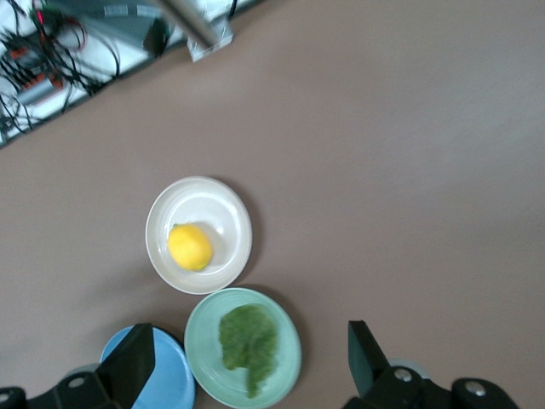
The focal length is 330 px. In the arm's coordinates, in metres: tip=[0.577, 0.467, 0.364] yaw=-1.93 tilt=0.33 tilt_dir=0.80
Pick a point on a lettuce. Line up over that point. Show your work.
Lettuce: pixel (245, 337)
Spot straight below the gripper: (335, 246)
Gap right in the picture ≈ -0.145 m
Gap up in the picture ≈ -0.152 m
Picture right, in the arm's axes = (cos(yaw), sin(yaw)) = (cos(-1.93), sin(-1.93)) = (-0.352, -0.936)
Picture up, in the arm's axes = (-sin(yaw), cos(yaw)) = (0.936, -0.352)
Move = gap right · picture right + gap up · picture up = -0.145 · (-0.352, -0.936) + (-0.152) · (0.936, -0.352) = (-0.091, 0.189) m
Goal = tip + move = (0.577, 0.467) + (-0.091, 0.189) = (0.486, 0.656) m
Length of the move = √((-0.091)² + 0.189²) = 0.210 m
Lined up already (within 0.02 m)? 0.210 ≥ 0.02, so no
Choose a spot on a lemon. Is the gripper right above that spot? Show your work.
Lemon: pixel (189, 246)
Spot straight below the gripper: (335, 246)
Gap right in the picture ≈ -0.222 m
Gap up in the picture ≈ 0.001 m
Picture right, in the arm's axes = (cos(yaw), sin(yaw)) = (cos(-1.93), sin(-1.93)) = (-0.352, -0.936)
Picture up, in the arm's axes = (-sin(yaw), cos(yaw)) = (0.936, -0.352)
Move = gap right · picture right + gap up · picture up = -0.222 · (-0.352, -0.936) + 0.001 · (0.936, -0.352) = (0.079, 0.207) m
Goal = tip + move = (0.577, 0.467) + (0.079, 0.207) = (0.656, 0.674) m
Length of the move = √(0.079² + 0.207²) = 0.222 m
Lined up (within 0.02 m)? 0.222 ≥ 0.02, so no
